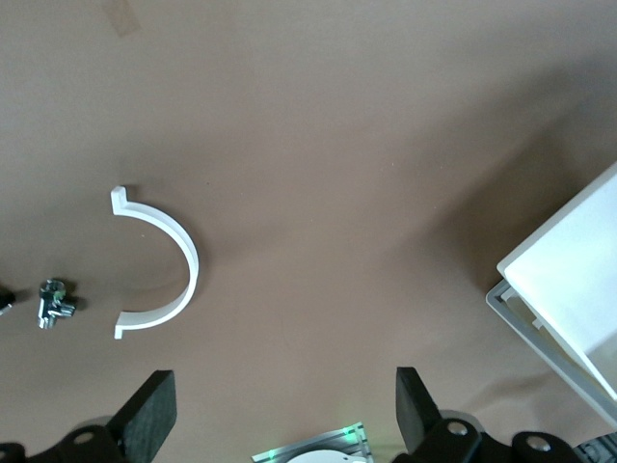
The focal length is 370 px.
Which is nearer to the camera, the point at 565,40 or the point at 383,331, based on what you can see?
the point at 565,40

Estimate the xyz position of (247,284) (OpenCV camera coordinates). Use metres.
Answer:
(-0.083, 0.063, 0.485)

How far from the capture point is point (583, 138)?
18.51 inches

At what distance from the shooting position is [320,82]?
1.299ft

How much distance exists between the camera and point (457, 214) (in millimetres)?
489

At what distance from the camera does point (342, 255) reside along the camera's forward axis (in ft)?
1.601

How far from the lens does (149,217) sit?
414 mm

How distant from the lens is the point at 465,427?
103 millimetres

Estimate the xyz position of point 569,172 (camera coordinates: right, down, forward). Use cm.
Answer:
(33.9, -8.4, 48.7)

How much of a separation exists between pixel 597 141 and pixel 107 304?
65.6 centimetres

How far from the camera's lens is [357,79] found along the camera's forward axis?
1.314 feet

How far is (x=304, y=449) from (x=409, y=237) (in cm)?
41.5

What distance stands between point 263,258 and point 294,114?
7.08 inches

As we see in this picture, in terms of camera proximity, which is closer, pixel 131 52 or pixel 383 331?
pixel 131 52

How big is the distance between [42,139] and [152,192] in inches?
4.55

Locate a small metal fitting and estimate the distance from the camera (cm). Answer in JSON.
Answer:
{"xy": [56, 302], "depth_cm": 44.0}

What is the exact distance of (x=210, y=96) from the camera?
0.386 meters

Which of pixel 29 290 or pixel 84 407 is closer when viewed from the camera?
pixel 29 290
